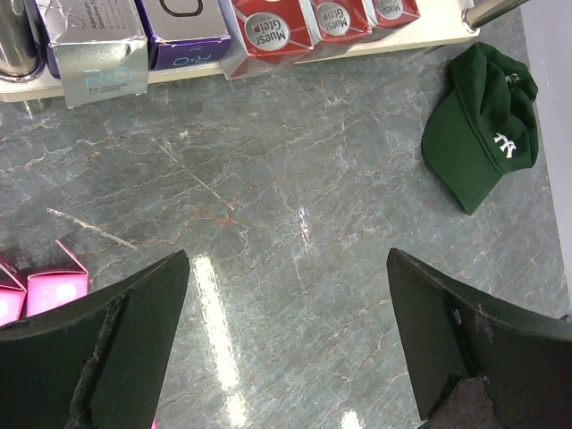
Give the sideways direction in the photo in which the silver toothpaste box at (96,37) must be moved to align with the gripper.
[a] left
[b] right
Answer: [b]
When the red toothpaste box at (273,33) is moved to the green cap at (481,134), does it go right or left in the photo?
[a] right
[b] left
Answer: [a]
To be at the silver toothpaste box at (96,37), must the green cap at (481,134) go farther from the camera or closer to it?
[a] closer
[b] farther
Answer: [a]
